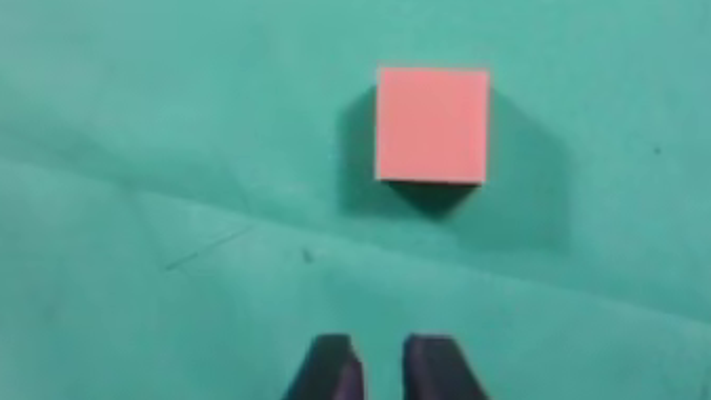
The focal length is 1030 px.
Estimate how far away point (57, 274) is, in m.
0.36
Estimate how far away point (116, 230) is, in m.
0.36
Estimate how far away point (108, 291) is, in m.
0.36
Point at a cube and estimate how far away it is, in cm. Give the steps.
Location: (434, 121)
Endpoints: (431, 181), (434, 69)
Size in the image = √((434 − 431)² + (181 − 69)²) = 112 px
Real size ≈ 3.6 cm
Depth = focal length × real size / size in the image = 1030 × 3.6 / 112 = 33.1 cm
